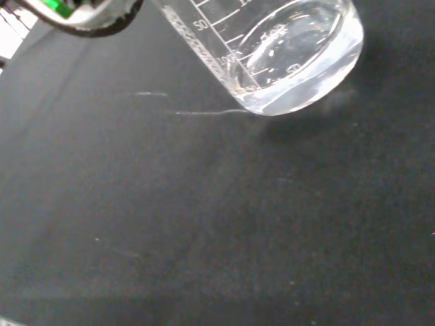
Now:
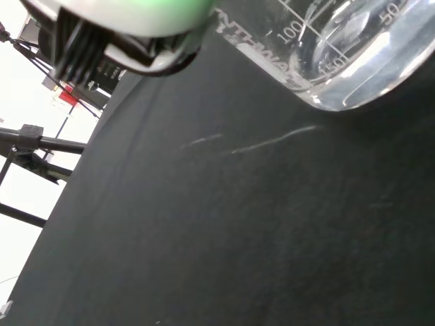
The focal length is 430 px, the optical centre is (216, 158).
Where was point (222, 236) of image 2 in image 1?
[159, 181]
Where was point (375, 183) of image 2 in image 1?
[282, 164]
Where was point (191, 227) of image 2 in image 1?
[130, 168]
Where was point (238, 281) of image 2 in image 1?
[169, 216]
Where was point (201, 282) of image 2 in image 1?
[137, 213]
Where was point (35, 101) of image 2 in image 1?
out of view
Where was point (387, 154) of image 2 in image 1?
[294, 146]
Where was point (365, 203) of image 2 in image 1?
[273, 177]
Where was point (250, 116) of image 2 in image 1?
[195, 86]
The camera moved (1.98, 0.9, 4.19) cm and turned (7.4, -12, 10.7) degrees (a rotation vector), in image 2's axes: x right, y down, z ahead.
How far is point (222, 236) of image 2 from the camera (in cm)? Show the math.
Match in image 1: (159, 181)
Lens distortion: small
With the camera's turn undone = (159, 181) rotated by (-7.4, 12, -10.7) degrees = (259, 239)
Parallax in x = 259 − 222 = 37 px
Pixels from centre = 259 − 216 = 43 px
Depth = (focal length × move right − pixels from centre × move ahead) ÷ parallax = (430 × 1.98 − 43 × 4.19) ÷ 37 = (851.4 − 180.17) ÷ 37 = 671.23 ÷ 37 = 18.1 cm
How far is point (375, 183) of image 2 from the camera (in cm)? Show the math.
Match in image 1: (282, 164)
Lens distortion: small
With the camera's turn undone = (282, 164) rotated by (-7.4, 12, -10.7) degrees = (385, 200)
Parallax in y = 200 − 183 = 17 px
Pixels from centre = 200 − 158 = 42 px
Depth = (focal length × move down − pixels from centre × move ahead) ÷ parallax = (430 × 0.9 − 42 × 4.19) ÷ 17 = (387 − 175.98) ÷ 17 = 211.02 ÷ 17 = 12.4 cm
